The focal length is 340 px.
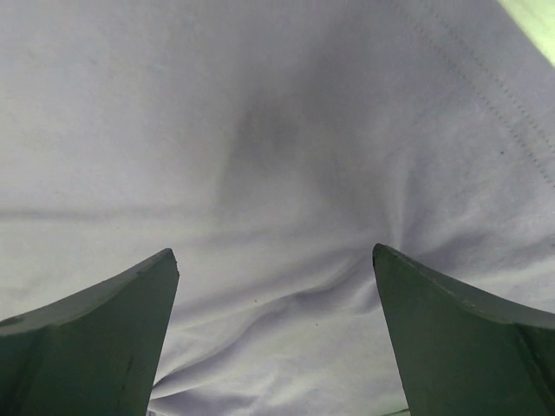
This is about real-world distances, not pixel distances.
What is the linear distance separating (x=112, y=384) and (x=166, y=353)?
0.221m

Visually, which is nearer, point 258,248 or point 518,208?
point 518,208

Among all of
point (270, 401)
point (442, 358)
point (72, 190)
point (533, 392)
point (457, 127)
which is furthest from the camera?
point (270, 401)

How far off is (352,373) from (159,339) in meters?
0.151

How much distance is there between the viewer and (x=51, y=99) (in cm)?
18.6

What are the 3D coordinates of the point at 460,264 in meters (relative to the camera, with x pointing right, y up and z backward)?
(0.084, -0.024, -0.154)

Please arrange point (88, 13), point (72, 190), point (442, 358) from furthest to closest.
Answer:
1. point (72, 190)
2. point (88, 13)
3. point (442, 358)

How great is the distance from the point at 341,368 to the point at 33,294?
301 millimetres

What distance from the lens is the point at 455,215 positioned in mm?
142

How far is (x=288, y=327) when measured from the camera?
8.67 inches

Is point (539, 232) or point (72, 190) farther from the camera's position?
point (72, 190)

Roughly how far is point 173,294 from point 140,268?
3.0cm

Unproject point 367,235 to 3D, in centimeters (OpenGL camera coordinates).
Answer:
(4.2, -1.1, -16.3)

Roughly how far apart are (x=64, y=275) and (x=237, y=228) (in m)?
0.194

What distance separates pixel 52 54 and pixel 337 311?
0.208m

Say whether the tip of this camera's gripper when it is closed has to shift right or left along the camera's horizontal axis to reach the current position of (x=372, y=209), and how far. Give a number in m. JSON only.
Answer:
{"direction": "right", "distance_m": 0.044}

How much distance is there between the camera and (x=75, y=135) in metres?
0.194

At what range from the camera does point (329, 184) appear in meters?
0.155

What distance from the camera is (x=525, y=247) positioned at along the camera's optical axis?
0.458 ft

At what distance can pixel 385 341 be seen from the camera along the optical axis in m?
0.199

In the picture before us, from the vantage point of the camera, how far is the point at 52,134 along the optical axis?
20.1 cm

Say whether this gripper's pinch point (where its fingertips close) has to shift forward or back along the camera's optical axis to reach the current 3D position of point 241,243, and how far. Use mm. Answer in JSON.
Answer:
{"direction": "forward", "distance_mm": 46}

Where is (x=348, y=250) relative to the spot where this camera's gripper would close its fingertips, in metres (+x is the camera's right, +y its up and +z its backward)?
(0.036, -0.002, -0.023)

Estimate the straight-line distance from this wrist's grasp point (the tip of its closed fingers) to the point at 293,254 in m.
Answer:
0.039

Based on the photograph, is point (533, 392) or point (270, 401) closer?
point (533, 392)

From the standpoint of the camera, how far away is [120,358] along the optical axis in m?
0.093

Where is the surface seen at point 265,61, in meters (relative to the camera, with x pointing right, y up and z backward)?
(-0.006, 0.061, -0.136)
